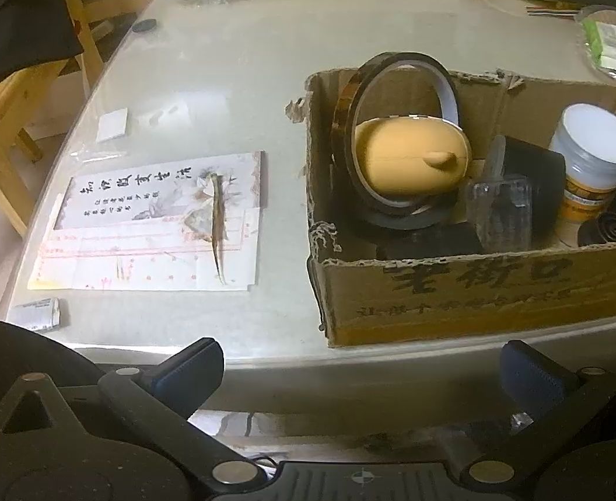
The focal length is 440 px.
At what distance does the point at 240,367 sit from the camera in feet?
0.72

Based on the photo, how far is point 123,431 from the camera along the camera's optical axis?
78 millimetres

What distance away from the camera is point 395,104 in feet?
0.81

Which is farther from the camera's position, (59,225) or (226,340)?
(59,225)

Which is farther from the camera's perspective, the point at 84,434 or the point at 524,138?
the point at 524,138

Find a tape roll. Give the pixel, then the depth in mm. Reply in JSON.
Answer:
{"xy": [345, 138], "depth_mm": 192}

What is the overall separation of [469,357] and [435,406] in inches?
2.17

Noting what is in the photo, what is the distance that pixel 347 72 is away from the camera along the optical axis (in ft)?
0.76

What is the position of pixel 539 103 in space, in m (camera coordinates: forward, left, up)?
(0.241, -0.147, 0.096)

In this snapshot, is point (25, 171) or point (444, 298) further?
point (25, 171)

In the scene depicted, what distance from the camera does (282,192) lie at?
0.925 feet

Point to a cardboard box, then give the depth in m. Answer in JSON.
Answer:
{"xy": [518, 288], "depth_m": 0.172}

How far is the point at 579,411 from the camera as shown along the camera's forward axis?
69 millimetres

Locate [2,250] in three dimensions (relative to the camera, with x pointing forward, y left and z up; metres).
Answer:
(0.829, 0.719, -0.003)

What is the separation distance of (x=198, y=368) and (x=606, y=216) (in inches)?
9.54

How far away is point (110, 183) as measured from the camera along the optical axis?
29.8 cm

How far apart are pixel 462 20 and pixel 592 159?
30.0 cm

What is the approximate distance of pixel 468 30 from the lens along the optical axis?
15.80 inches

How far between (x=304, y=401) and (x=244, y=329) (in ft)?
0.18
